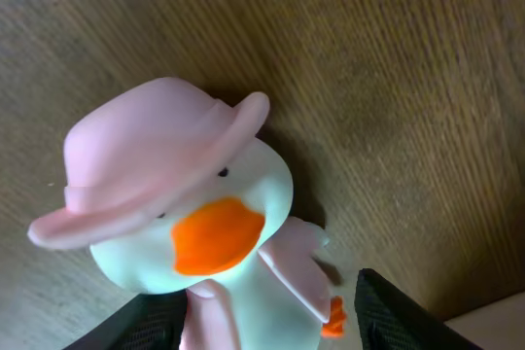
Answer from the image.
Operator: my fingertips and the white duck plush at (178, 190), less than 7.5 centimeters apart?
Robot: Yes.
